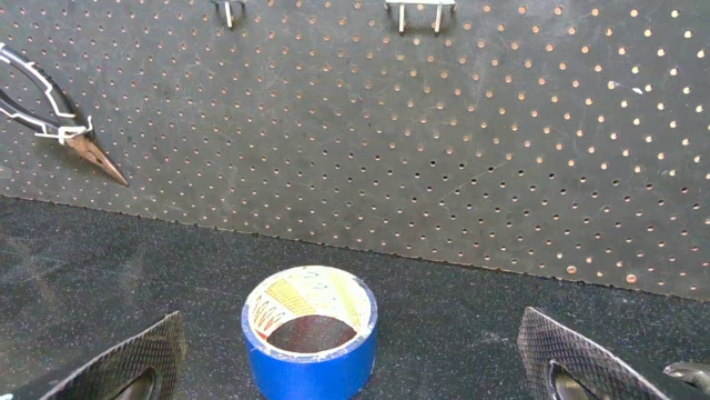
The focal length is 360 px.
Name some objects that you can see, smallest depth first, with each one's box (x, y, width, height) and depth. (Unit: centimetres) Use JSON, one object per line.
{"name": "blue tape roll", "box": [242, 266, 135, 134], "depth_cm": 22.6}
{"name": "black handled pliers", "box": [0, 42, 129, 144], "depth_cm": 38.0}

